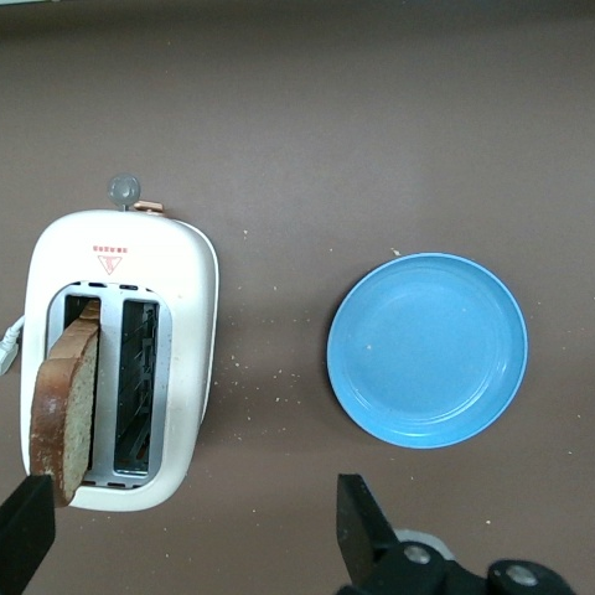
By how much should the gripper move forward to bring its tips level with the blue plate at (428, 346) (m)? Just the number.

0.33

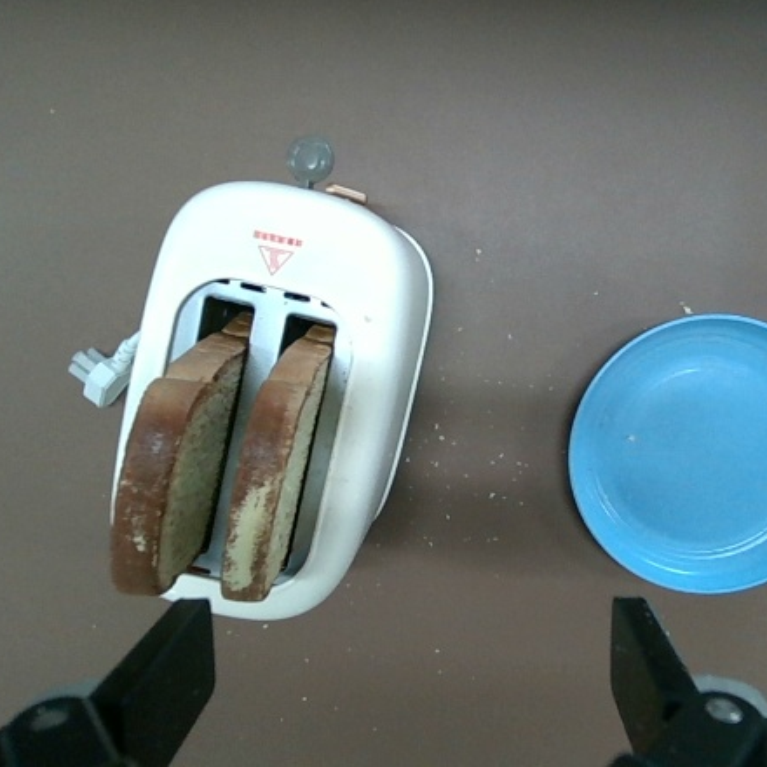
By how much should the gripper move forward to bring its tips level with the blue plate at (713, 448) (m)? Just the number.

0.32

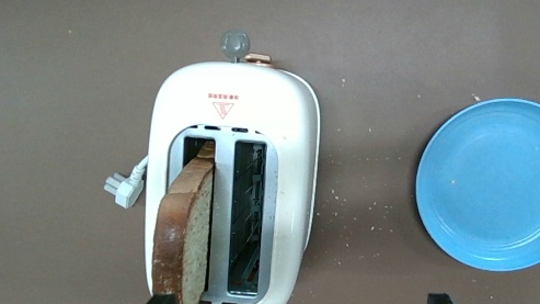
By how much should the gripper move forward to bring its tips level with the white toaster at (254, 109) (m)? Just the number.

0.17

